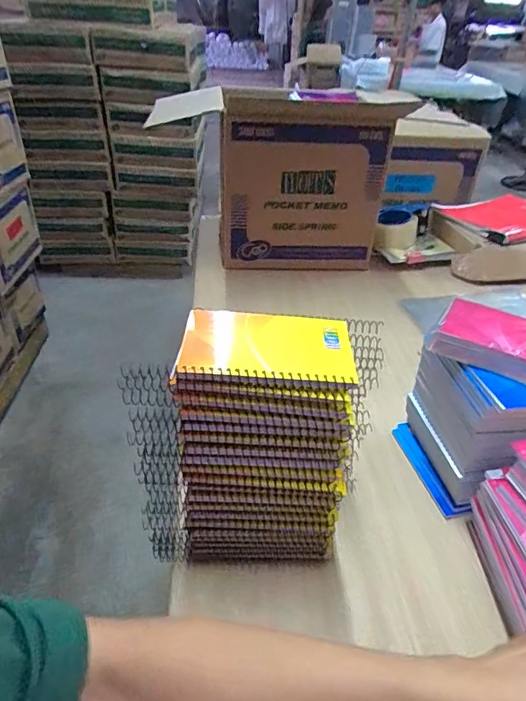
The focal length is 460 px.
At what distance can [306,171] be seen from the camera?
0.922 meters

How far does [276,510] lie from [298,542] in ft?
0.181

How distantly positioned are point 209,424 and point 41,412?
2044mm

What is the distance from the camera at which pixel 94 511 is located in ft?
5.517

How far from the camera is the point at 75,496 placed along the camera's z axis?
171.9 cm

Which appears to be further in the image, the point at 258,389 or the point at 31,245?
the point at 31,245

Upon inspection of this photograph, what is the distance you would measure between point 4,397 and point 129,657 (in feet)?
6.468

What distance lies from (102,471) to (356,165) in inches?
57.27

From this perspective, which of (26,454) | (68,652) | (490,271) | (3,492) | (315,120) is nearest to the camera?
(68,652)

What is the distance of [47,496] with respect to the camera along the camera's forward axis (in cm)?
172.2

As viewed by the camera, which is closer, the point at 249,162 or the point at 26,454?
the point at 249,162

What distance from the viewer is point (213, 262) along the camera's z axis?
3.317 ft

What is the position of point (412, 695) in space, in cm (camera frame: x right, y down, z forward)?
(8.8, 20.3, 27.2)

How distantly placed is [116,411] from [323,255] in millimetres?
1380

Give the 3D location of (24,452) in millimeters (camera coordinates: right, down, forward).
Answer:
(-989, 424, 1918)

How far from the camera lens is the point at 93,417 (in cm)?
205.8

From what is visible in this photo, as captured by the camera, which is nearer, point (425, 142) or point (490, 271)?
point (490, 271)

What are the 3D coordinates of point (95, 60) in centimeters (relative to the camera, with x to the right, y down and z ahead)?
(-86.4, -149.2, 238.1)

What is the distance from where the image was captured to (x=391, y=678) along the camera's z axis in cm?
27.6

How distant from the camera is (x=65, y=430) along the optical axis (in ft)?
6.610

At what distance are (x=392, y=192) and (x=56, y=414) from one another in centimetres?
169.1

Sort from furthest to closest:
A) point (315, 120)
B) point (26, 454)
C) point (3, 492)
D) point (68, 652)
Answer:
1. point (26, 454)
2. point (3, 492)
3. point (315, 120)
4. point (68, 652)

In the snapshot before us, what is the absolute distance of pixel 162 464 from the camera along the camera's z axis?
384 mm
